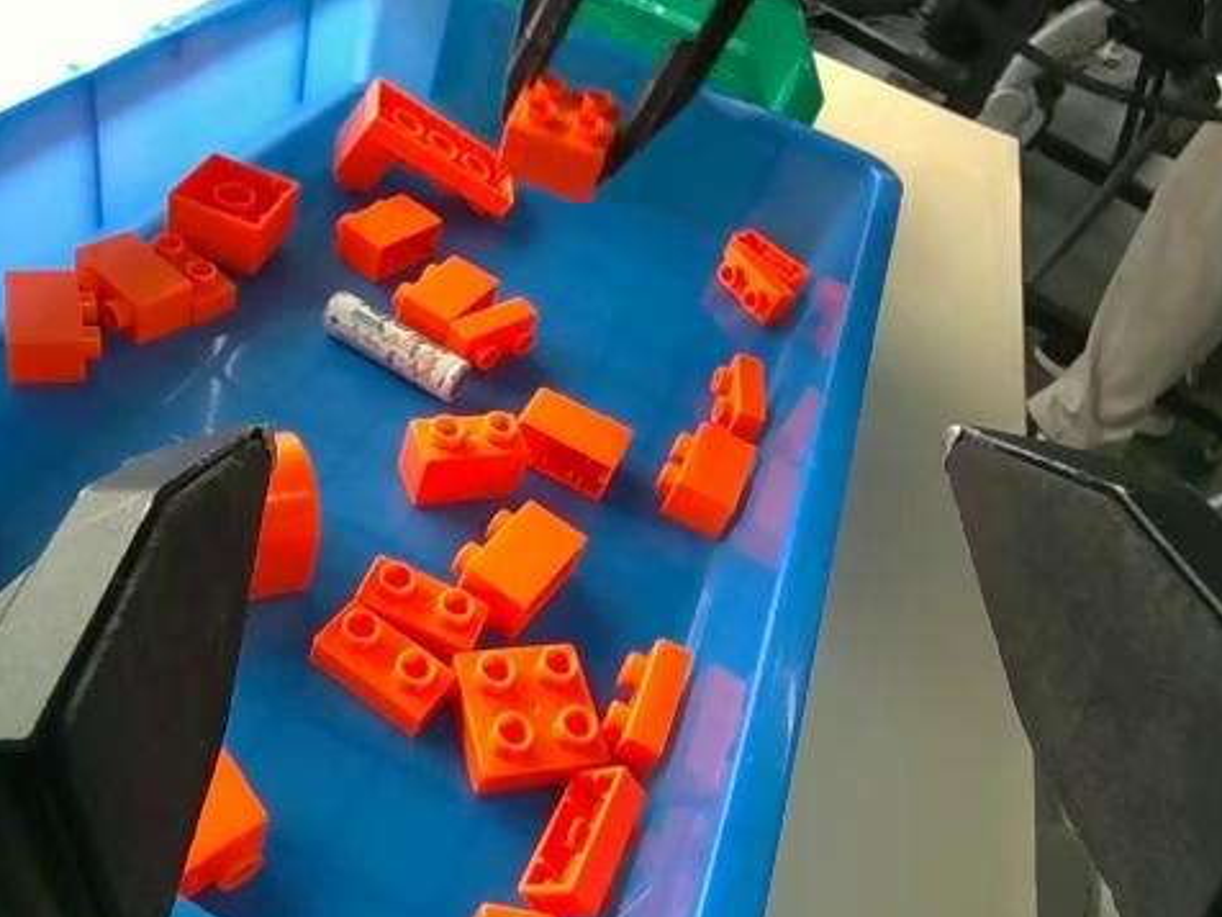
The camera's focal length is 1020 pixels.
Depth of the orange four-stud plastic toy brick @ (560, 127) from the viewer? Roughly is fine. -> 33 cm, roughly.
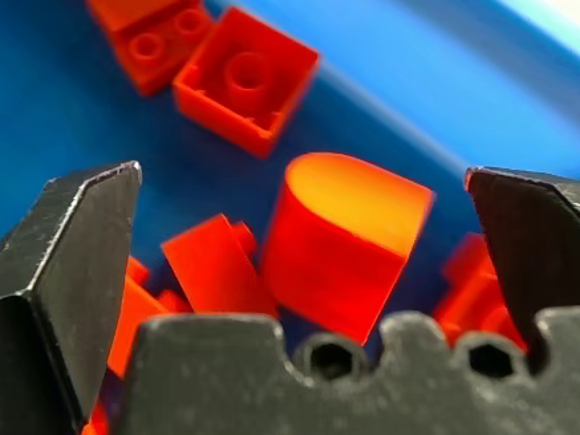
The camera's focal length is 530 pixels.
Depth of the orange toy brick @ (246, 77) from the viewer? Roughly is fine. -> 16 cm, roughly.
